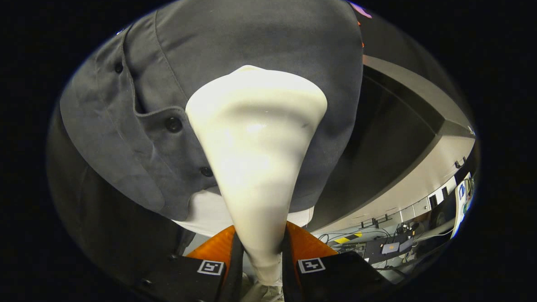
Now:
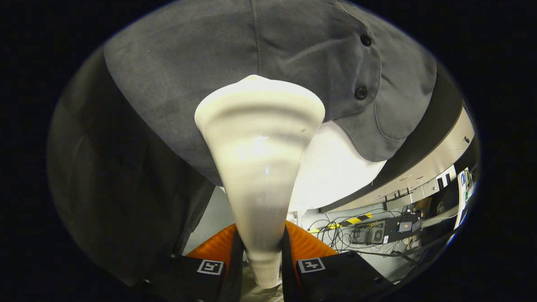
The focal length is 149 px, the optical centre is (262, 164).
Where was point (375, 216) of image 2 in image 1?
[365, 235]
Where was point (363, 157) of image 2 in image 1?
hidden
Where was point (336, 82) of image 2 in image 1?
[180, 168]
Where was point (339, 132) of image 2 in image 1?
[214, 193]
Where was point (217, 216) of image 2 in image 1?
hidden
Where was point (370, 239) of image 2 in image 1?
hidden
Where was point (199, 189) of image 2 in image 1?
hidden
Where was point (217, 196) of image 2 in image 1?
hidden
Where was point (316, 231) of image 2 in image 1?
hidden
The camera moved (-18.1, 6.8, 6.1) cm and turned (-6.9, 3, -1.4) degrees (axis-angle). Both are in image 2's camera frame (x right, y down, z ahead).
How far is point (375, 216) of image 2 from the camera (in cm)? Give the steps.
Match in image 1: (365, 235)
Lens distortion: too large to triangulate
Estimated depth ≈ 92.7 cm
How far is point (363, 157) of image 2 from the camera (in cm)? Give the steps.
Match in image 1: hidden, so can't triangulate
Estimated depth ≈ 19.7 cm
